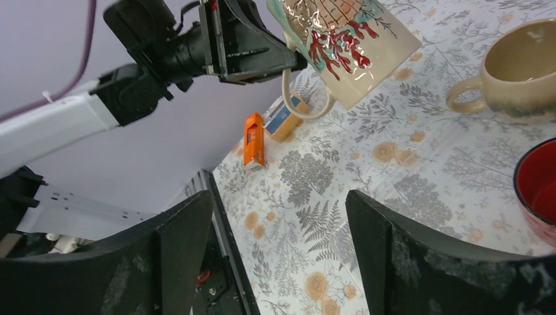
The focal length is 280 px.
Camera-to-red mug at pixel (536,168) range in inches?
10.4 inches
How far must you still advance to be level with the handle at pixel (471,106) in inches?
8.1 inches
From the wrist camera view, is the red mug at pixel (536,168) on the gripper's left side?
no
